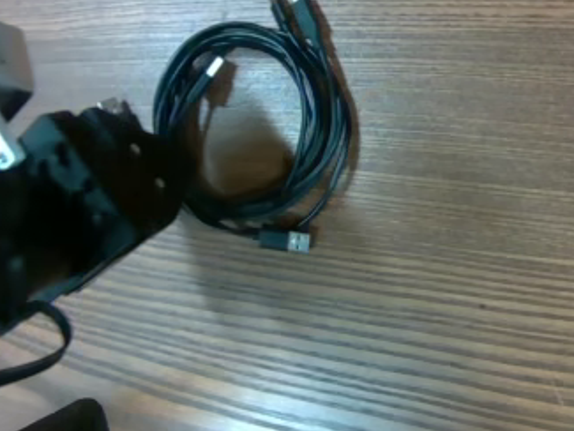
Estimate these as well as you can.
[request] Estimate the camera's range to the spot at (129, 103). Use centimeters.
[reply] approx. 41.0 centimeters
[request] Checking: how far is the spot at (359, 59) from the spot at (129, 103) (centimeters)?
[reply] approx. 16.8 centimeters
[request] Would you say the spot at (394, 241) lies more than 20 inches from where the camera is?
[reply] no
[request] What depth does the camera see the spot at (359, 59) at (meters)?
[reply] approx. 0.328 meters
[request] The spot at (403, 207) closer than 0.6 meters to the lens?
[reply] yes
